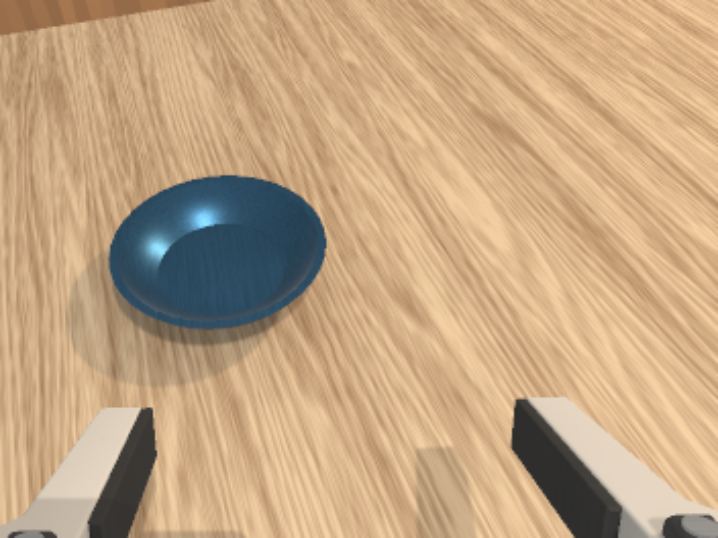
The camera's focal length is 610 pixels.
Input: How would you describe where the bowl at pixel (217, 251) is, relative to the fingers, on all three gripper axes in centimeters? Number only. Count right and up and forward as positive.
Output: [-3.5, +1.4, +11.1]
Input: How would you describe where the spot at pixel (162, 21) is, relative to the fingers, on all three gripper axes in centimeters? Number only. Positive means right and up and forward.
Output: [-8.1, +11.8, +28.3]
Input: How would you describe where the spot at pixel (588, 78) is, relative to the fingers, on all three gripper axes in centimeters? Number only. Positive means right and up and forward.
Output: [+14.5, +8.2, +21.0]
